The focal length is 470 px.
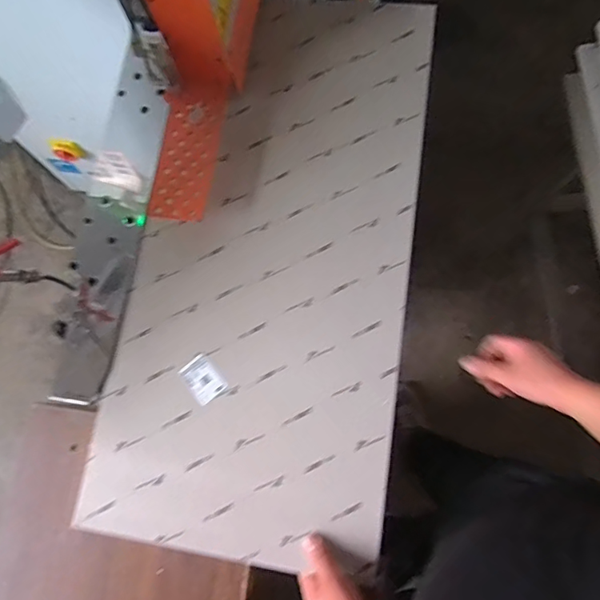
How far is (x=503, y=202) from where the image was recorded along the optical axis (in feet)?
5.193

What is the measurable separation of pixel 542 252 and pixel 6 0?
1570 millimetres

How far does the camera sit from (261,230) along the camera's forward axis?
0.703 metres

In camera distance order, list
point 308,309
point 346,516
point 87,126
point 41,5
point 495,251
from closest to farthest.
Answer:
point 346,516
point 308,309
point 41,5
point 87,126
point 495,251

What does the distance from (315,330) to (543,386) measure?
298 mm

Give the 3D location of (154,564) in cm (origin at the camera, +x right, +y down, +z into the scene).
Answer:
(-19.3, 35.0, 61.7)

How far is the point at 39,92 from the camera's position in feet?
3.463

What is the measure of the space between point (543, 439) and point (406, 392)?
0.383m

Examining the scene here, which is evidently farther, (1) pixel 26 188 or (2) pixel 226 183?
(1) pixel 26 188

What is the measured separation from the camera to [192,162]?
2.194 feet

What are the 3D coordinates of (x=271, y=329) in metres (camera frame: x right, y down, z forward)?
(-0.040, 0.041, 0.666)

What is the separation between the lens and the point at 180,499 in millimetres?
616

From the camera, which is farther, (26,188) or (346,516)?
(26,188)

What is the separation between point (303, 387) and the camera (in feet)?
2.108

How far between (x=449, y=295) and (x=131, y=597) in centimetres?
123.6

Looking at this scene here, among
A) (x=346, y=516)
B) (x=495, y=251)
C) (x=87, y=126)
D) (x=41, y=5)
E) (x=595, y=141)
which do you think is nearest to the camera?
(x=346, y=516)

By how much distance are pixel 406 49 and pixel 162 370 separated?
0.614 meters

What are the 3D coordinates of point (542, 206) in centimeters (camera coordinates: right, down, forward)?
(75.0, -28.9, 151.7)

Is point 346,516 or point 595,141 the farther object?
point 595,141

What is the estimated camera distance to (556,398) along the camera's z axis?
604mm

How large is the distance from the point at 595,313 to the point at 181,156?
1.428m

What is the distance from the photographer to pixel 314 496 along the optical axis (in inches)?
23.91

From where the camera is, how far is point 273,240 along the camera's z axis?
2.291 ft
